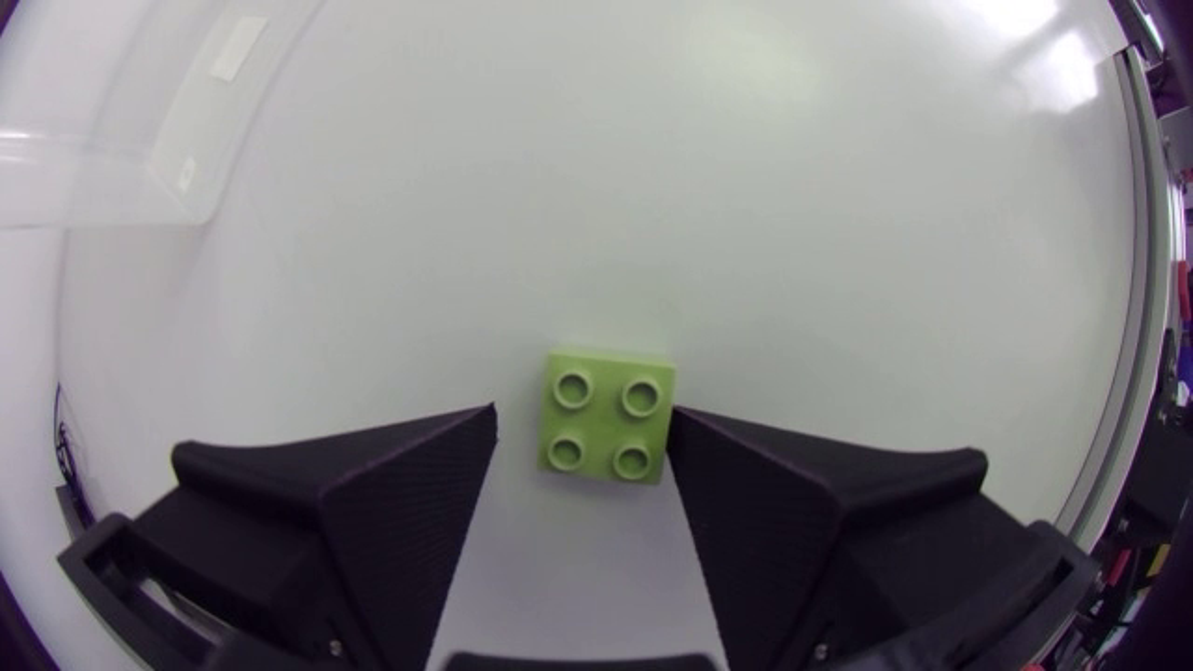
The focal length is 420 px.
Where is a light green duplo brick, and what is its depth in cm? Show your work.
Position in the image: (606, 418)
Opposite edges: (542, 405), (668, 421)
Size in the image = √((668 − 542)² + (421 − 405)²) = 127 px
True size ≈ 3.1 cm
Distance from the camera = focal length × true size ÷ size in the image = 420 × 3.1 ÷ 127 = 10.3 cm
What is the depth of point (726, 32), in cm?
11.2
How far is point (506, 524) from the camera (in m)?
0.123
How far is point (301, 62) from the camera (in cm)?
13.6
